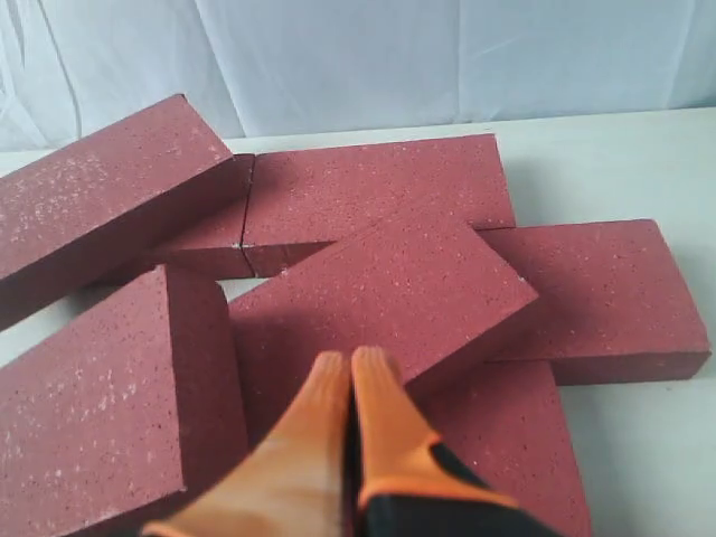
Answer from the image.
Query: How far does the tilted brick located at (391,290) lie from the point of view of this shot?
Result: 38.3 cm.
Query: What distance separates the tilted brick located at (391,290) from point (622,86)?
Result: 37.5 cm.
Query: Tell me by how much point (488,330) is farther from the camera than point (501,515).
Result: 29.3 cm.
Query: What is the depth value of point (509,87)?
Result: 58.3 cm.
Query: What's the depth of point (624,488) in this frame?
Result: 38.1 cm.
Query: Okay, point (622,86) versus point (529,393): which one's closer to the camera?
Result: Point (529,393).
Query: what's the real distance point (529,393) to point (624,488)
Result: 9.3 cm.
Query: I'd like the distance from the camera to point (684,323).
Result: 39.5 cm.
